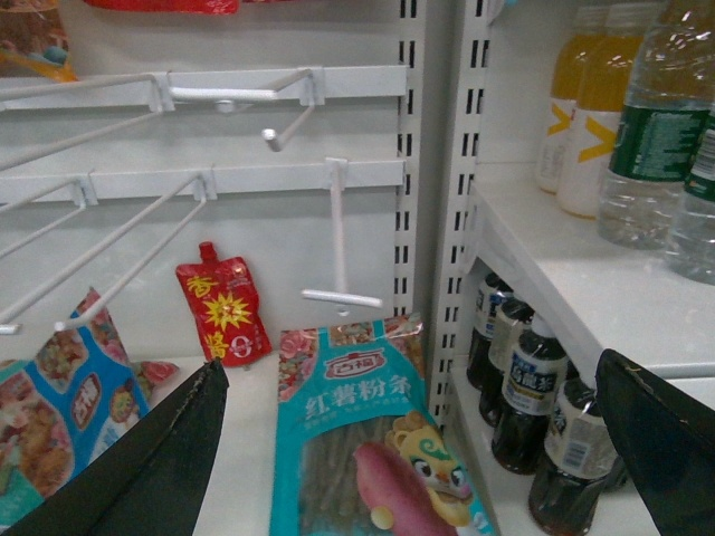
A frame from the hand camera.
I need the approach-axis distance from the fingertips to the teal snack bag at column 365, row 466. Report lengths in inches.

7.8 in ahead.

